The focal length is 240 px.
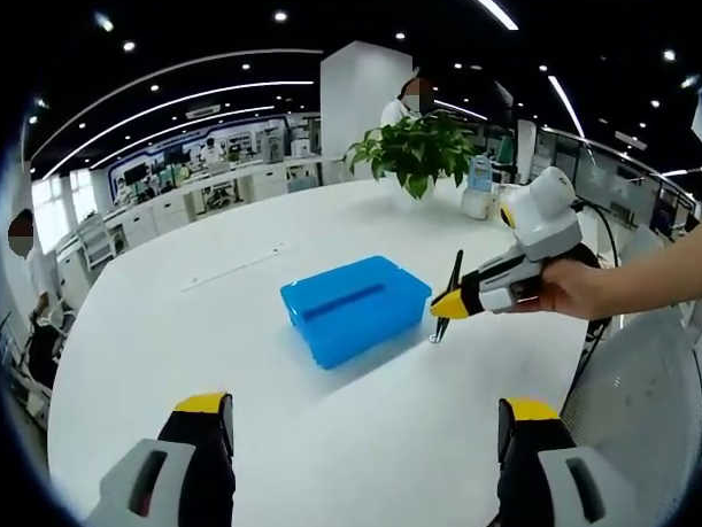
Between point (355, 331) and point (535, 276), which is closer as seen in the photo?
point (535, 276)

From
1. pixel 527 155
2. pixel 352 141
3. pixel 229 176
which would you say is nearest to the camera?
pixel 229 176

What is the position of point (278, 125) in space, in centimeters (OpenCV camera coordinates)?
(-172.3, -322.4, 481.4)

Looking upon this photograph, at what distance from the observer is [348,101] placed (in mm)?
2555

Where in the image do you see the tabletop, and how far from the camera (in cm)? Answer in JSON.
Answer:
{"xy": [367, 471], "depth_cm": 15.3}

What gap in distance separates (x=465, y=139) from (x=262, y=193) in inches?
91.84

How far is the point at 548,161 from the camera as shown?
395.7cm

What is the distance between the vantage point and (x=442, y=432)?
0.586 feet

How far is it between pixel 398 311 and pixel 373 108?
3044mm

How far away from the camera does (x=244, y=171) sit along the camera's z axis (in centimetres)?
236.2

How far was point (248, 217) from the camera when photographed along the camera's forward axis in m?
0.794

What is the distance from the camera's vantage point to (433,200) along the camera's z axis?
878 millimetres

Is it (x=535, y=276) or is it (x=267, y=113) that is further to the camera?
(x=267, y=113)

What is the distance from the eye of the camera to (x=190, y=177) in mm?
4171

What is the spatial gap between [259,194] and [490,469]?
9.113ft

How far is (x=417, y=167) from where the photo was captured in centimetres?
62.5

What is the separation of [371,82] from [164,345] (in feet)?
10.558

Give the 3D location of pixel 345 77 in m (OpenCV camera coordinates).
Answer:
(-0.123, -2.391, 2.427)
